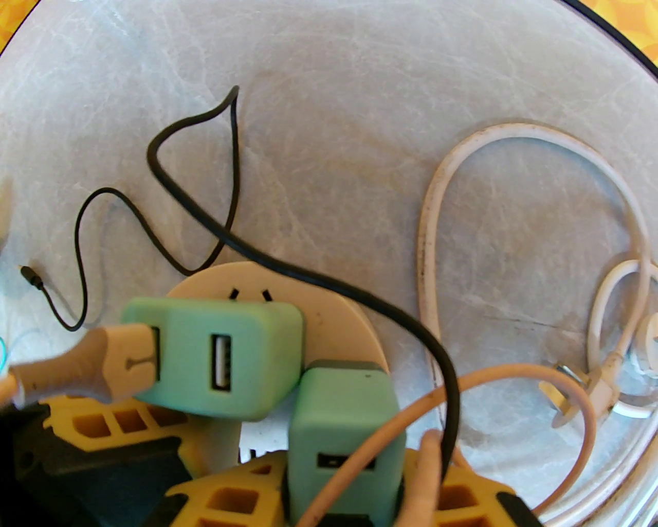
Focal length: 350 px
Which direction, right or left, in the camera's frame, would you tell someone to slide the loose white plug at (602, 396) so it sits level with the gripper side to side? -> Left.
If the arm on the image's left takes whichever of the two is further left, which does it take, the round beige socket at (329, 304) or the loose white plug at (602, 396)? -> The round beige socket.
